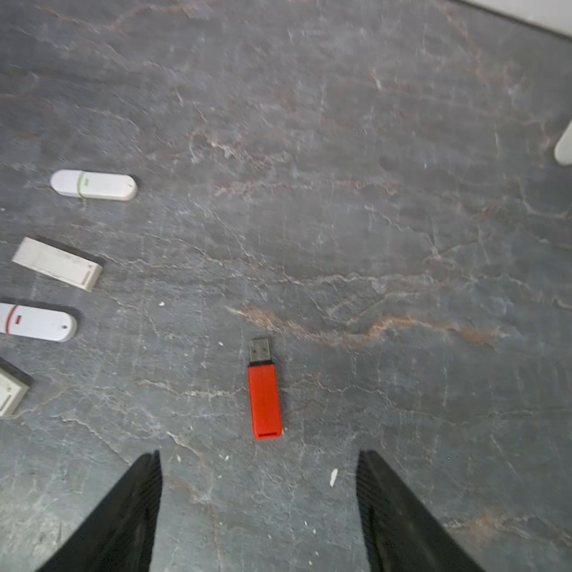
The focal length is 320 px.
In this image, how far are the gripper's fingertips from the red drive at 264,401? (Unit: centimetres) 9.5 centimetres
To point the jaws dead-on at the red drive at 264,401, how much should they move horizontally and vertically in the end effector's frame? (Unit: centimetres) 0.2 centimetres to the right and 5.4 centimetres down
